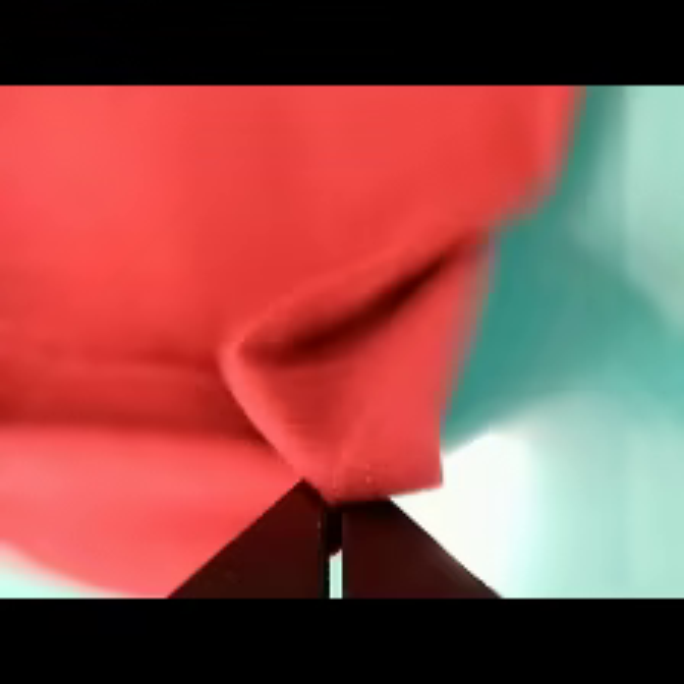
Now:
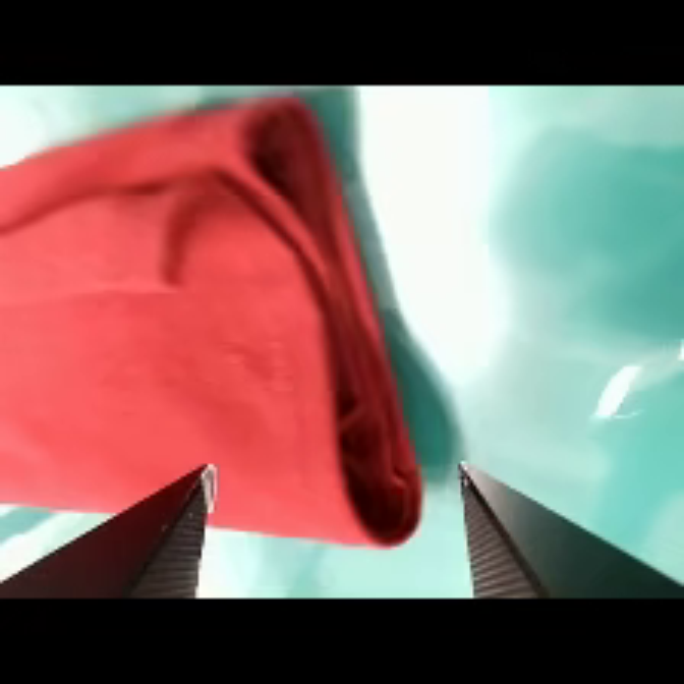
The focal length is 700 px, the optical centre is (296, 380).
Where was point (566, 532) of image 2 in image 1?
on the gripper
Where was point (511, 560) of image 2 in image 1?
on the gripper
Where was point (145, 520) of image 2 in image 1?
on the gripper
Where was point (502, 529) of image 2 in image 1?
on the gripper
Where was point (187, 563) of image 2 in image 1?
on the gripper
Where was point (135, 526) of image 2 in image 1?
on the gripper
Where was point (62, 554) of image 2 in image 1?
on the gripper
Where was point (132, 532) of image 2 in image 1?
on the gripper
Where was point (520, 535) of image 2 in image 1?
on the gripper
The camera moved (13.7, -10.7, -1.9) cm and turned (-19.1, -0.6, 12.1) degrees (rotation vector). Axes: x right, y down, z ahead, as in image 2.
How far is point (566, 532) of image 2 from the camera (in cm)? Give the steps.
In image 1: it moves with the camera, so can't triangulate
Estimated depth ≈ 12.4 cm
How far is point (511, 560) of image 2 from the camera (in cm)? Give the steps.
In image 1: it moves with the camera, so can't triangulate
Estimated depth ≈ 13.0 cm
